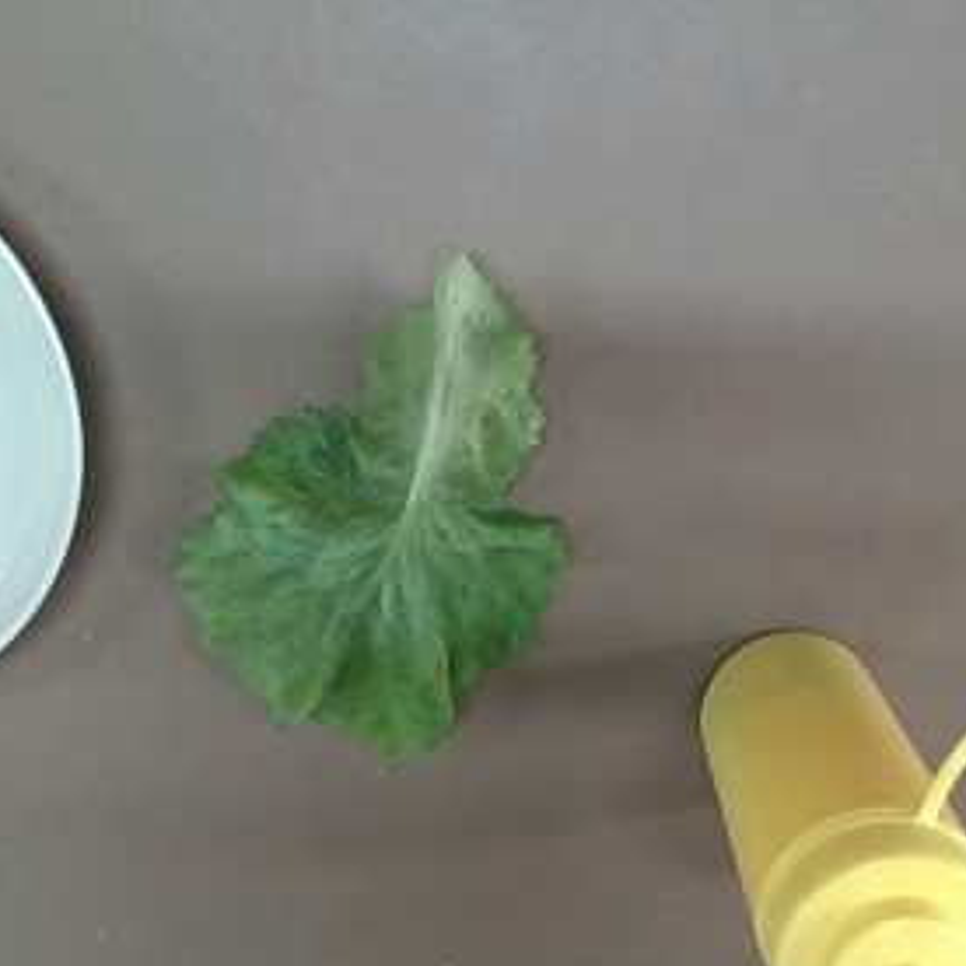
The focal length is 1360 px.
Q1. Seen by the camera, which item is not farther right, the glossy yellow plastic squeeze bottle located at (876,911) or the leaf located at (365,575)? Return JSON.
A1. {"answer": "the leaf"}

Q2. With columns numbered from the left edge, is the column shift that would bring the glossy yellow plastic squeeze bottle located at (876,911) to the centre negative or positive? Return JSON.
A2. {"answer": "negative"}

